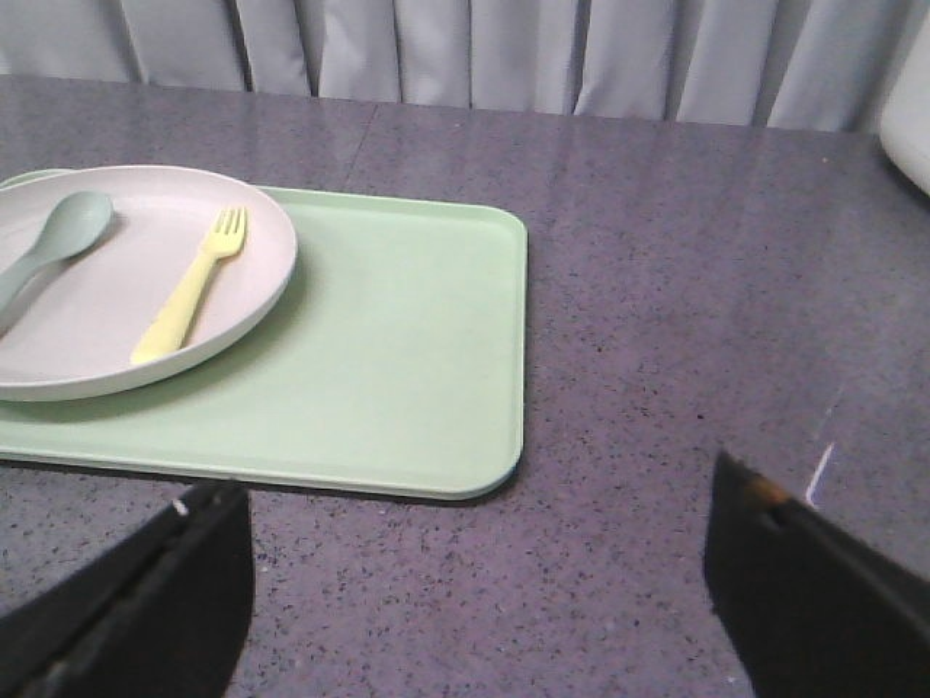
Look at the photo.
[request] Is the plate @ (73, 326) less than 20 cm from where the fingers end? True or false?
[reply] False.
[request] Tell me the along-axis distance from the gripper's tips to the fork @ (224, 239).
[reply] 37.5 cm.
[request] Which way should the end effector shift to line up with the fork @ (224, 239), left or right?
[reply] Left.
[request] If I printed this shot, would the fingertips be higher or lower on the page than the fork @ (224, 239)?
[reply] Lower.
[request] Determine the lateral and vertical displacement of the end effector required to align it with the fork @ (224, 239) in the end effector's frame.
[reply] Left by 16.4 cm / down by 4.0 cm.
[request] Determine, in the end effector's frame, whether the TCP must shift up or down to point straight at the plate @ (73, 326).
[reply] Down.
